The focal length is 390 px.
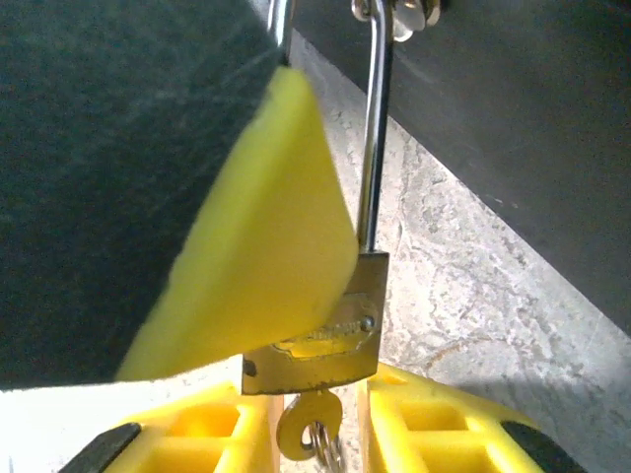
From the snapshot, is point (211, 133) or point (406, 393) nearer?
point (211, 133)

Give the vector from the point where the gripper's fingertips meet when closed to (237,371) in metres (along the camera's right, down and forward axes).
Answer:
(-0.024, 0.004, 0.019)

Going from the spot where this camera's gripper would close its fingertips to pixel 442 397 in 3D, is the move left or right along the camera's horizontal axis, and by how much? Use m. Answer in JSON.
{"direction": "right", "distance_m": 0.022}

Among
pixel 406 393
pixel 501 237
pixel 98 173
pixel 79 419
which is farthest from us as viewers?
pixel 79 419

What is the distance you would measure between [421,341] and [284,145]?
76mm

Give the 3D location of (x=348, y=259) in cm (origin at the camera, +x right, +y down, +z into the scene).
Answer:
(0.5, 0.4, 6.1)

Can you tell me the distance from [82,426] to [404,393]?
108 millimetres

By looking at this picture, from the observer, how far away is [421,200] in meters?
0.114

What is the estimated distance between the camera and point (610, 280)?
8.5 cm

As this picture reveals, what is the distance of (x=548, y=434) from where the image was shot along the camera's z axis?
83mm

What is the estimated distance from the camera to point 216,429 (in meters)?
0.073

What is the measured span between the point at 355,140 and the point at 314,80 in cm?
3.6

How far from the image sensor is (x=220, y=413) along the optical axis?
72 millimetres

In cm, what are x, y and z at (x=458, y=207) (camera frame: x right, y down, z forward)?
(4.0, -0.8, 10.9)

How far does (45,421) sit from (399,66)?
160mm

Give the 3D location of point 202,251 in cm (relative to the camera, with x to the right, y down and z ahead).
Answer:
(-1.1, 0.1, 3.7)

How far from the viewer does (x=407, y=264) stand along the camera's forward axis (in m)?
0.108

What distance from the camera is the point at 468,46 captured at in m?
0.083

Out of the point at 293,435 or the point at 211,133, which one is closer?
the point at 211,133

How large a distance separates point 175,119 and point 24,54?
1.1 cm

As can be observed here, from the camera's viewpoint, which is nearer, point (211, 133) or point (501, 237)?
point (211, 133)

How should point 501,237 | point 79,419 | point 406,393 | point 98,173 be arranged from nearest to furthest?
point 98,173 → point 406,393 → point 501,237 → point 79,419

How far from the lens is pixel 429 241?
0.108m

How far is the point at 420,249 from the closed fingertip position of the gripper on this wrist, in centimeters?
4.5

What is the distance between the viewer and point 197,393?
0.075m

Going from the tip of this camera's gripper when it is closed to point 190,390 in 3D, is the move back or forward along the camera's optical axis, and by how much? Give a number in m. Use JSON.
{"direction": "forward", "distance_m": 0.021}

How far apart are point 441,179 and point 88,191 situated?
0.332 feet
